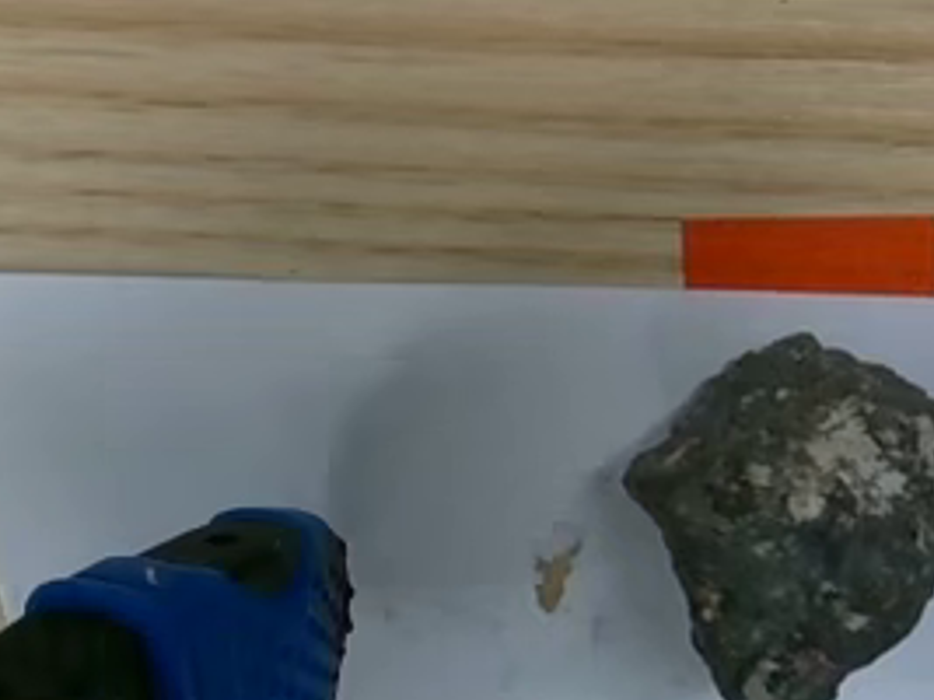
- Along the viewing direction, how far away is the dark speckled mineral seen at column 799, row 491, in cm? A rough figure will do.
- approximately 10 cm
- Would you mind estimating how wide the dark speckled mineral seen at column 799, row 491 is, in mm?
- approximately 25 mm
